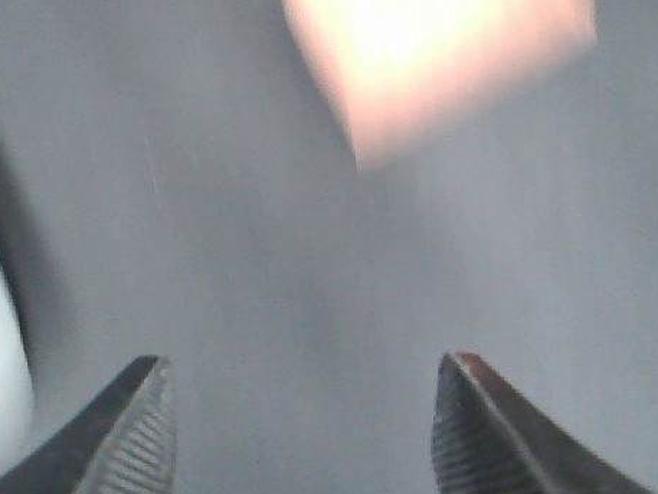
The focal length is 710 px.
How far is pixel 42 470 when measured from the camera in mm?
81

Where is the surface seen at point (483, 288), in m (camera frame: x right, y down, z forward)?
(0.091, 0.025, 0.427)

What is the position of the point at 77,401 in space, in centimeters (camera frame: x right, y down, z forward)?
(-14.5, 8.8, 40.9)

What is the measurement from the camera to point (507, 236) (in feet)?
1.411

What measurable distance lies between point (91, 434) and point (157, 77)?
0.367 meters

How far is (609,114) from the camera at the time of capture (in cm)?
43.9

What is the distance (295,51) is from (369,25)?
0.157ft

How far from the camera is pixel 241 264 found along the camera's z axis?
16.53 inches

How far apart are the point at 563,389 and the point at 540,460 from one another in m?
0.362

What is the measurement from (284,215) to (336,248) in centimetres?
3.7

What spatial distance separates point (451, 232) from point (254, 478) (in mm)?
183

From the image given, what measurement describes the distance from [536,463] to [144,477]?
0.173ft

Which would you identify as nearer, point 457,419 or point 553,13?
point 457,419

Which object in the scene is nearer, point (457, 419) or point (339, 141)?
point (457, 419)

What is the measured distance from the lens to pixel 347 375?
1.373 feet

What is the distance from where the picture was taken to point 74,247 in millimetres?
415

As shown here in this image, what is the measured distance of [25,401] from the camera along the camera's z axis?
40.0 cm

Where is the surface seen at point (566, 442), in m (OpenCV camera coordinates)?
(0.029, 0.024, 0.091)

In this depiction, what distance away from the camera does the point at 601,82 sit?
440 millimetres

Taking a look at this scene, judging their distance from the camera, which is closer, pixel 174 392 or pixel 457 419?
pixel 457 419

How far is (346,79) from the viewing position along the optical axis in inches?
17.01
